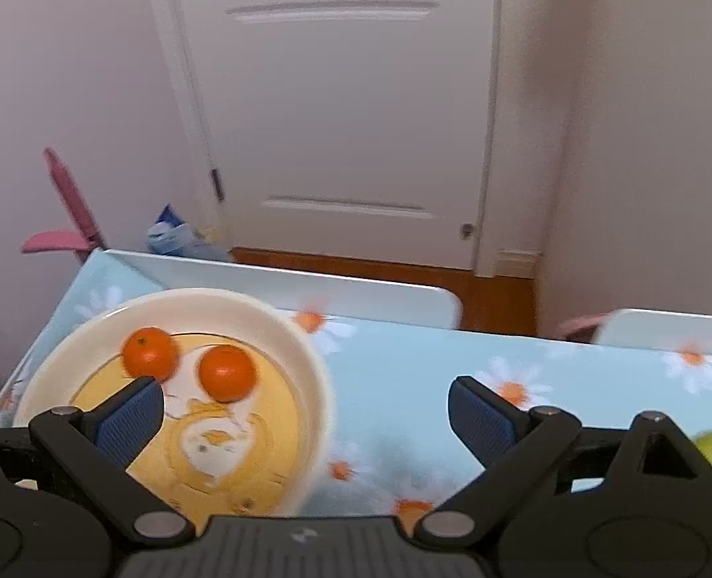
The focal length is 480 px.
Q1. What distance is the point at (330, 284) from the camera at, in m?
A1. 0.328m

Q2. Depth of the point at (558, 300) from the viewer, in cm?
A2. 113.7cm

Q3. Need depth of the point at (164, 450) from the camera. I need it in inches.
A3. 10.6in

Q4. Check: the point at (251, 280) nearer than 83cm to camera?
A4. yes

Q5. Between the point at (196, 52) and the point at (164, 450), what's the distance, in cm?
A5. 111.7cm

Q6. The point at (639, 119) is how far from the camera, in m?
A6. 0.629m

